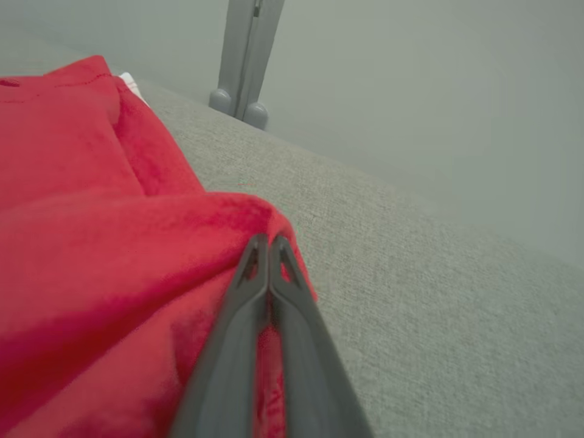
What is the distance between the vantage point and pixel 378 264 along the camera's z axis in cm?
19.5

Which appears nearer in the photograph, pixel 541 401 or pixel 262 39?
pixel 541 401

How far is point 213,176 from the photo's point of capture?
0.198 m

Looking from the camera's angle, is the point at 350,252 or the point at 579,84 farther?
the point at 579,84

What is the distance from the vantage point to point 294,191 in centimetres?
22.0

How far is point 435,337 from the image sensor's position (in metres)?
0.171

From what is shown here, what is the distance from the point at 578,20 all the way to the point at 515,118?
0.126 m

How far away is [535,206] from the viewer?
530 mm

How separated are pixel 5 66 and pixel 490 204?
662mm

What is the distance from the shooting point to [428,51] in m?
0.416

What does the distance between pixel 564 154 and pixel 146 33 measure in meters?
0.667

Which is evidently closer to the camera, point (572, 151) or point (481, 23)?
point (481, 23)

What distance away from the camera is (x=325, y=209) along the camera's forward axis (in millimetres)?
216

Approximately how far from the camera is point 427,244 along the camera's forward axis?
0.232 meters

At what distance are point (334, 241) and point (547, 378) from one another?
0.143m

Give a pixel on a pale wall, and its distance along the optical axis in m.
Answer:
(476, 91), 0.437 m

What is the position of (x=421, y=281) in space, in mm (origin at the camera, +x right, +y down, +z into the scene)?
(81, 39, 199)

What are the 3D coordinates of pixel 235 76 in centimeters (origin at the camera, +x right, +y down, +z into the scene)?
(-9.3, -23.8, 49.1)
